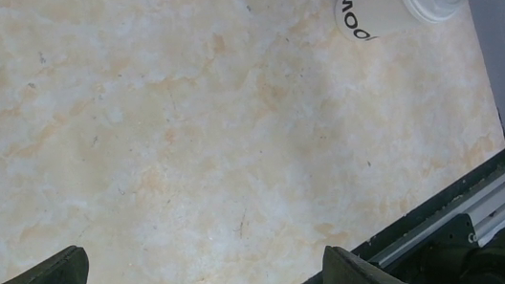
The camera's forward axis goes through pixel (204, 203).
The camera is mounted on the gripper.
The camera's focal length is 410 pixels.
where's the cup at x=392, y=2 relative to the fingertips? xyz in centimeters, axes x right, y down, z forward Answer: 19.3, -22.5, 26.9
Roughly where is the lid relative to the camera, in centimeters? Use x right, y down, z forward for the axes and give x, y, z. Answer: 23.4, -19.7, 39.9
